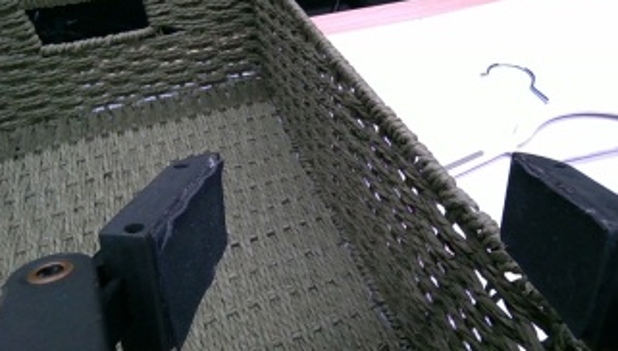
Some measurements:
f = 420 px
### Say the depth of the green woven basket at column 47, row 85. I need it in cm. Don't use digits.
thirty-five centimetres

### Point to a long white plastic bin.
not in frame

